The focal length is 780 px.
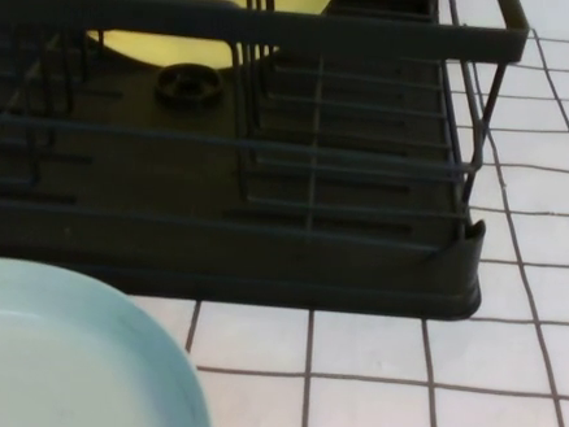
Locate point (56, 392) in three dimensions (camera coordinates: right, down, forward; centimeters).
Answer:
(-8.0, 6.3, 28.0)

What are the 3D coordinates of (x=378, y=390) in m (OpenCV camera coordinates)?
(0.036, 0.067, 0.295)

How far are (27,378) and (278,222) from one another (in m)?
0.122

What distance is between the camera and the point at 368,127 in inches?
16.39

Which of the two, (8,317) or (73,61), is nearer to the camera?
(8,317)

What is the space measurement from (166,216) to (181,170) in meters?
0.055

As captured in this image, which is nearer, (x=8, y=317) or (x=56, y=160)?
(x=8, y=317)

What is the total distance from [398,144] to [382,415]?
164 millimetres

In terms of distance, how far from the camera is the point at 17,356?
11.42 inches

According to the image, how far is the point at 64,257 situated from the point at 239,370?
9.0cm

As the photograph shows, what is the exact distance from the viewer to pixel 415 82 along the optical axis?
1.491 feet

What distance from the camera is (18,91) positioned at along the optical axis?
16.25 inches

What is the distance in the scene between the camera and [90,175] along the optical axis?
36.9 cm

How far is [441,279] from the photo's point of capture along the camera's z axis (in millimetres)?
322

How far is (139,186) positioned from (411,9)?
24.2 centimetres

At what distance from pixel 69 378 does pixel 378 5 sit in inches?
13.15

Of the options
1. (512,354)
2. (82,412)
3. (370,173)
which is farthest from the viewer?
(370,173)

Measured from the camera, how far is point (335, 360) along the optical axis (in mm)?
305

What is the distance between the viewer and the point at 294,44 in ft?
0.881

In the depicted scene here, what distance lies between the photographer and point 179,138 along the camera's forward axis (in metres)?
0.312

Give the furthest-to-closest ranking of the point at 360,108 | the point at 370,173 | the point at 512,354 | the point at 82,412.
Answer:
the point at 360,108 → the point at 370,173 → the point at 512,354 → the point at 82,412

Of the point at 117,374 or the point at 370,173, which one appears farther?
the point at 370,173

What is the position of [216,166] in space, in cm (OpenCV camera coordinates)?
(-3.3, -2.2, 37.8)
